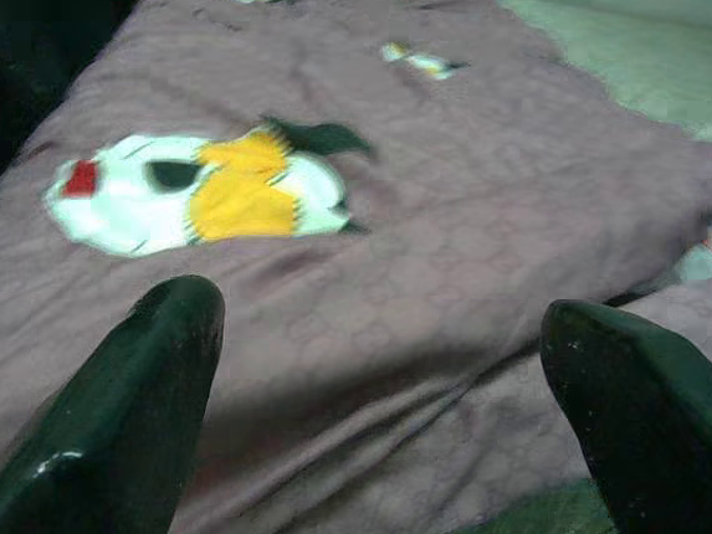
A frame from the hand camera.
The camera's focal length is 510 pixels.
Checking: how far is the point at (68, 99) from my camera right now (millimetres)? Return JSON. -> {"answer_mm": 446}
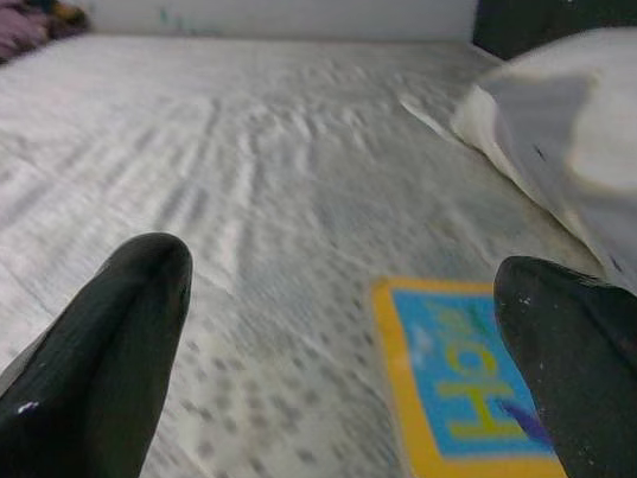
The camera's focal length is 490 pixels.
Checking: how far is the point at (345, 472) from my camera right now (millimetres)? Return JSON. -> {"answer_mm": 237}
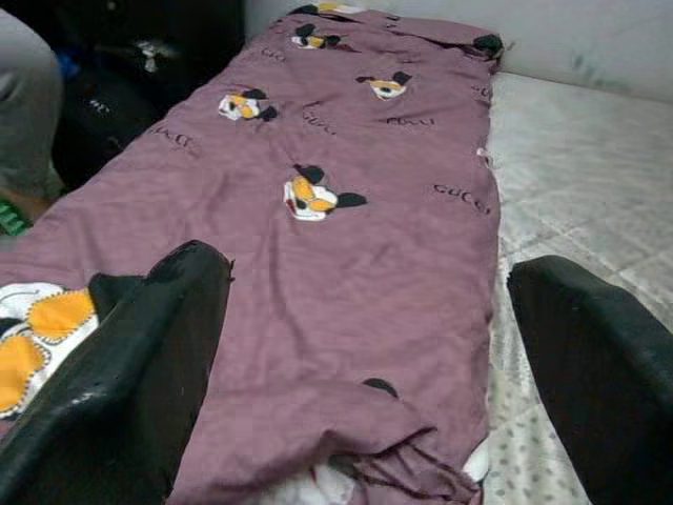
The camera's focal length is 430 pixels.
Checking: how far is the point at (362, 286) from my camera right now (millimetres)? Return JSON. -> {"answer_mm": 532}
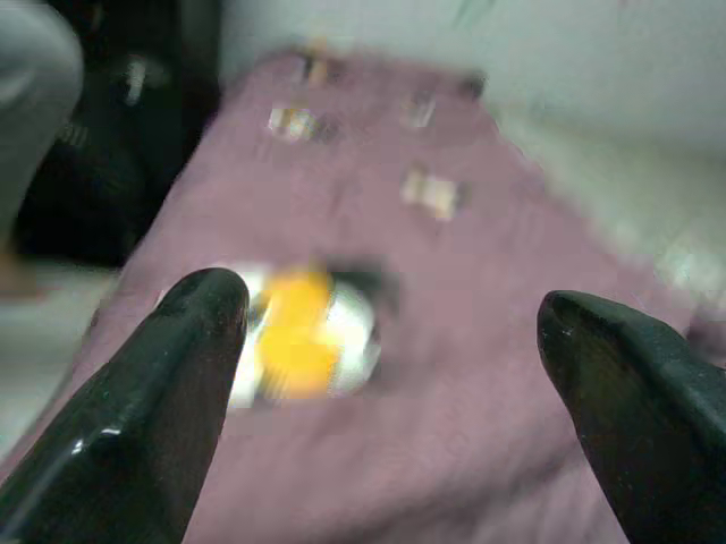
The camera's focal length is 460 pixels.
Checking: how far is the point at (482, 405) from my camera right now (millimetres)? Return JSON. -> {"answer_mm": 298}
